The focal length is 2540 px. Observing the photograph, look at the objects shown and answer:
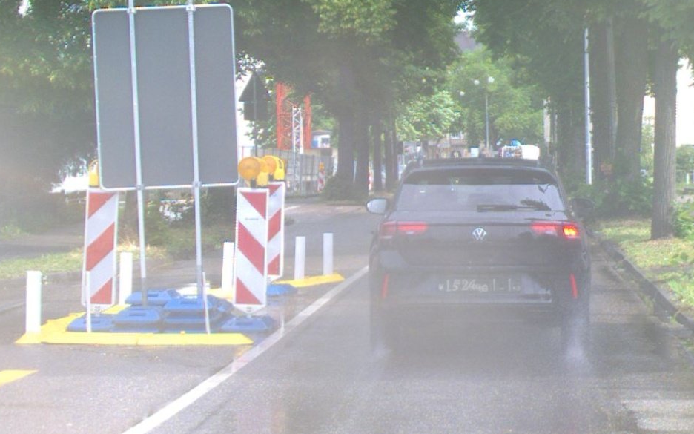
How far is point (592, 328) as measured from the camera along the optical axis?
19.1m

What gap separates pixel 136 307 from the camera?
81.6 ft

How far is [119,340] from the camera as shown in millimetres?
21117

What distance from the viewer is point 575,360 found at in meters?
19.2

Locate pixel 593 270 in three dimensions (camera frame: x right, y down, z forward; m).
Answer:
(1.87, 0.40, 19.22)

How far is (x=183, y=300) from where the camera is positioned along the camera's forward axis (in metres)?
23.0

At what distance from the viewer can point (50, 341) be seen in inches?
835

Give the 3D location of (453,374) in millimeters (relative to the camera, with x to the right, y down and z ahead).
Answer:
(801, 1182, 19185)

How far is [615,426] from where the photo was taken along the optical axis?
655 inches

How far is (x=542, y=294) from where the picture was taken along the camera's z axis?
19048mm

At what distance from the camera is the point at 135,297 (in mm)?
23137
